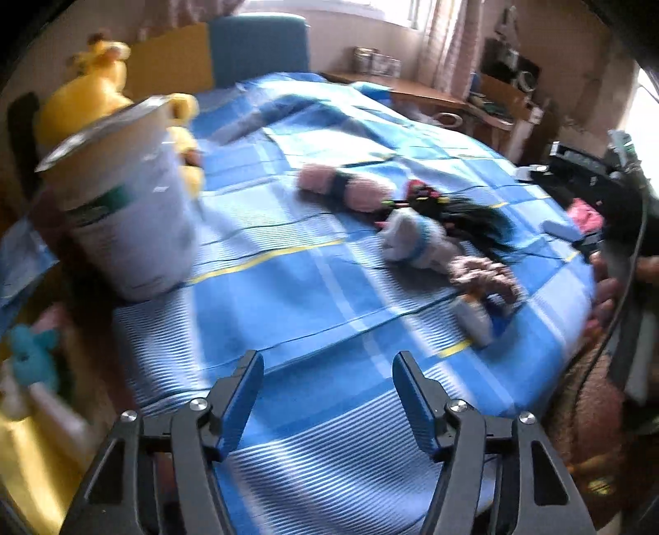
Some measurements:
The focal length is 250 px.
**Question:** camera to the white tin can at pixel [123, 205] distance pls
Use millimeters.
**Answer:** 131 millimeters.

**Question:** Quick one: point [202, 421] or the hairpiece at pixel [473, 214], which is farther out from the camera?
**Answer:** The hairpiece at pixel [473, 214].

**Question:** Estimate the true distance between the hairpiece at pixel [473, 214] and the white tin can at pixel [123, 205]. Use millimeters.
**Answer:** 319 millimeters.

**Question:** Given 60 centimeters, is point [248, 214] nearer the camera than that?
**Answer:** Yes.

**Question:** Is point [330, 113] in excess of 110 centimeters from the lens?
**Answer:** No.

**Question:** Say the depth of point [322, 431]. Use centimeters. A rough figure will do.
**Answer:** 15 centimeters.

